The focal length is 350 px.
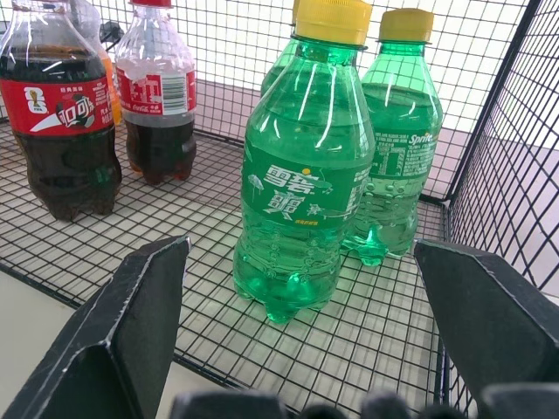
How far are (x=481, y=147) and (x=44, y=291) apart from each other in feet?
1.091

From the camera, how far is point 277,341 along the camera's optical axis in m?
0.193

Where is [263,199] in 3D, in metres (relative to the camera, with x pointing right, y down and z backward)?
(-0.006, -0.005, -0.163)

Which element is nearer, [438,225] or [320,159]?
[320,159]

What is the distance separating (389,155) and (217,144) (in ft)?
0.787

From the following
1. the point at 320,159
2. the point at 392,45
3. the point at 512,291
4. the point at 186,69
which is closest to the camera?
the point at 512,291

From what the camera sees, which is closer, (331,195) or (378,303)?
(331,195)

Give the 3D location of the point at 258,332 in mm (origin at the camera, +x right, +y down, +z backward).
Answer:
(-9, 70, -197)

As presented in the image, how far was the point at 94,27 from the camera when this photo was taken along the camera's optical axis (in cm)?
35.8

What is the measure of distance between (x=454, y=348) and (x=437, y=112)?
165 mm

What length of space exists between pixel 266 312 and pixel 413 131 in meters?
0.140

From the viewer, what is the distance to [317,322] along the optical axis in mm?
210

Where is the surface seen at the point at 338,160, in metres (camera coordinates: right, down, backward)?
(0.027, -0.021, -0.149)

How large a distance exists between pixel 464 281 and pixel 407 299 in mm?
167

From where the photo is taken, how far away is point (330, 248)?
0.593ft

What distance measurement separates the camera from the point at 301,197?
6.14 inches

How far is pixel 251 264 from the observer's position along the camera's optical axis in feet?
0.632

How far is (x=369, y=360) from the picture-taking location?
7.51 inches

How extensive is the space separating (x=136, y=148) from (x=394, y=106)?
21.6cm

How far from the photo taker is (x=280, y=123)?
0.491 ft

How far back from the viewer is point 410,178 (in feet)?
0.725

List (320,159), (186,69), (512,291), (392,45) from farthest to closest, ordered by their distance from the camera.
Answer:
(186,69)
(392,45)
(320,159)
(512,291)

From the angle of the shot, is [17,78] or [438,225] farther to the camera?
[438,225]
